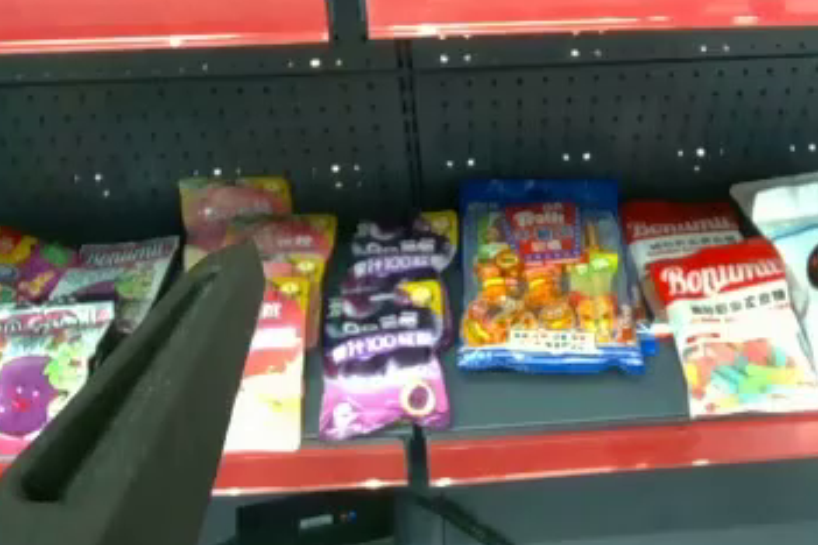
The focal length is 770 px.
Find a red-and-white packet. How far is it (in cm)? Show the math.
Position in the image: (721, 287)
Opposite edges: (713, 248), (760, 411)
Size in pixels = sqrt((760 - 713)**2 + (411 - 248)**2) = 170 px
Actual size ~ 15.7 cm
Distance from the camera = focal length * actual size / size in pixels = 770 * 15.7 / 170 = 71.1 cm
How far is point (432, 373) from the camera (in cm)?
64.2
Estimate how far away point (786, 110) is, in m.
0.76
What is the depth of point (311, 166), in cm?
75.9
